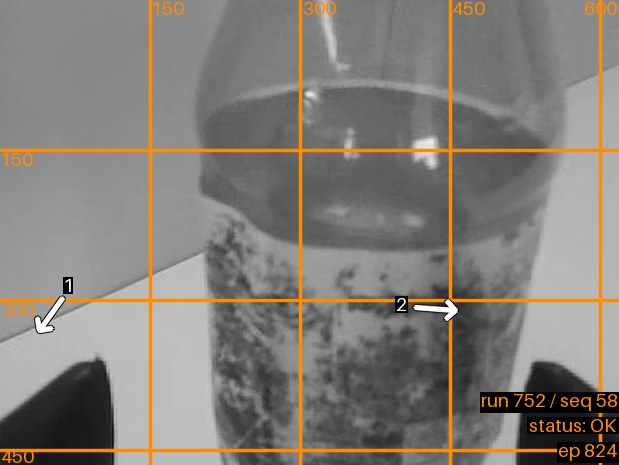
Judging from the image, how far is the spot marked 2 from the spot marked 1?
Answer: Around 9.3 inches.
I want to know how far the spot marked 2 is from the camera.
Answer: Around 4.3 inches.
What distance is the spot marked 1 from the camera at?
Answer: Around 11.8 inches.
